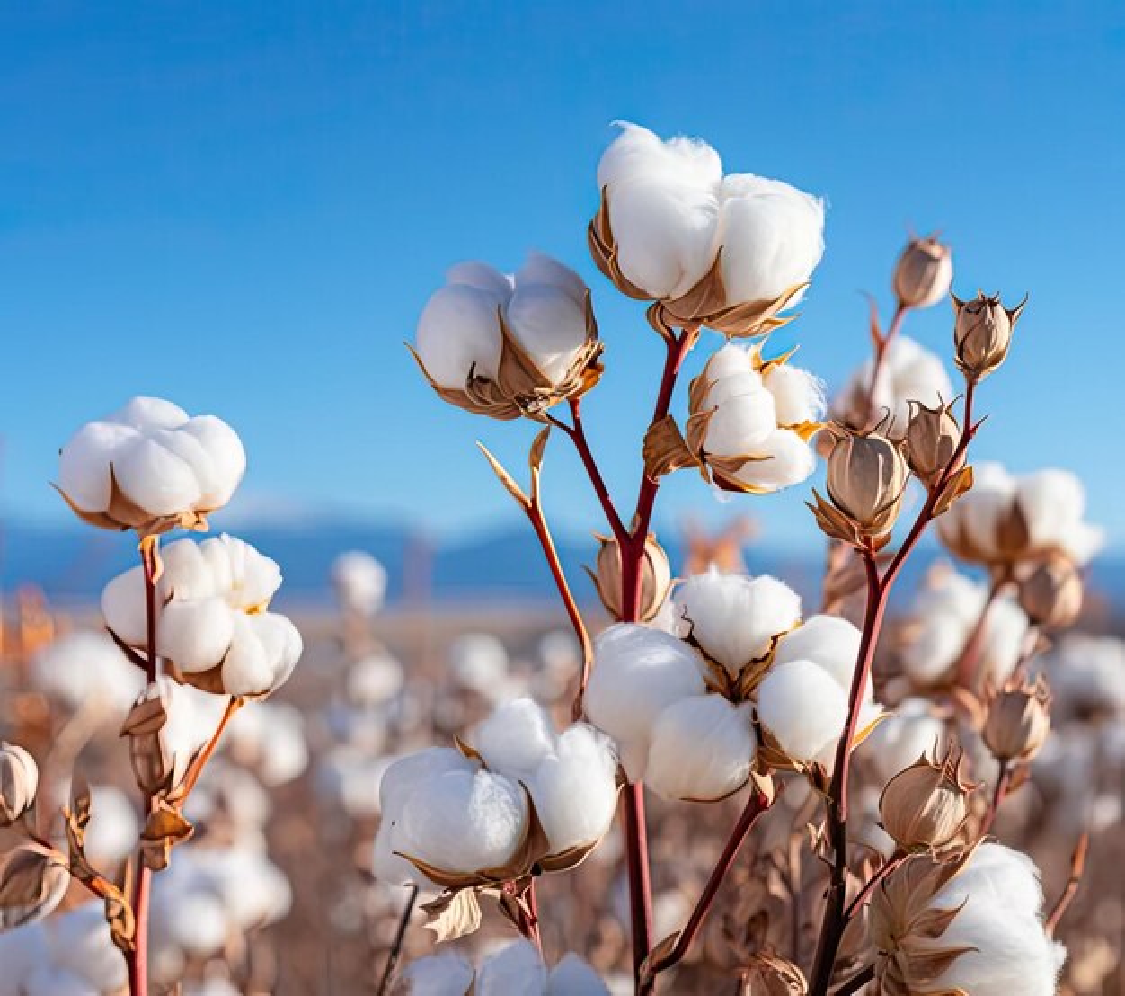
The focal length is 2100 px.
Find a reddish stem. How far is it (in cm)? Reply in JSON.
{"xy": [714, 881], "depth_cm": 66.0}
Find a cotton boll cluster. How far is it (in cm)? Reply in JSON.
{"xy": [496, 800], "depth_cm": 62.6}
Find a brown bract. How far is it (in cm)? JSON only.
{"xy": [694, 299], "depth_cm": 68.8}
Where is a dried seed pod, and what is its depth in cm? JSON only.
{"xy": [926, 802], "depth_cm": 63.8}
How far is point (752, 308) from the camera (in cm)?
68.9
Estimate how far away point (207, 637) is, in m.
0.727
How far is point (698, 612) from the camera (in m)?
0.668
